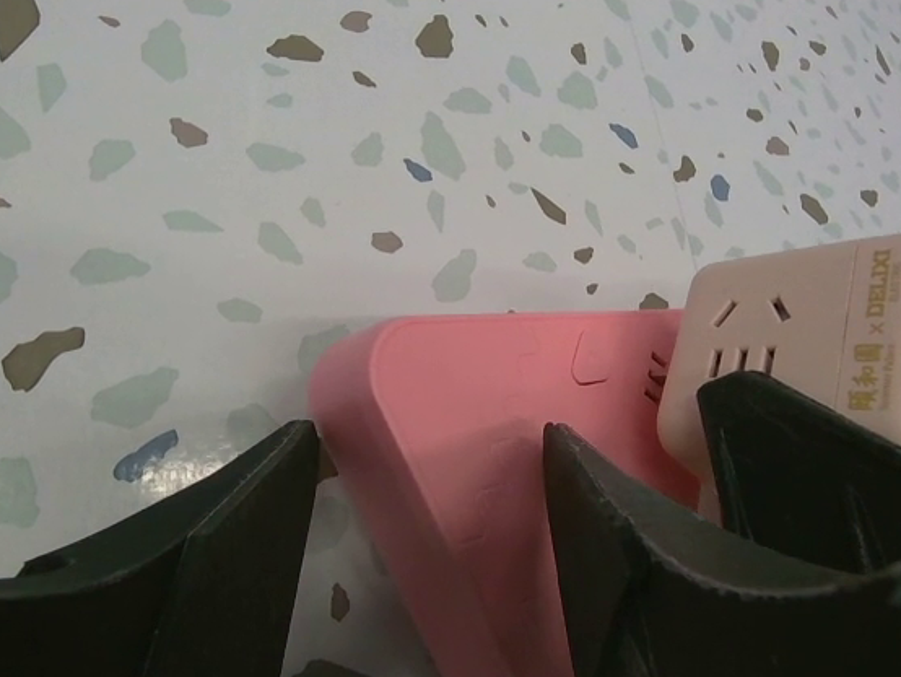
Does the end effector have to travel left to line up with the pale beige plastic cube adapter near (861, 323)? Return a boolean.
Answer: False
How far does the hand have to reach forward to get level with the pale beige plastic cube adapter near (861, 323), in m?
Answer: Roughly 0.007m.
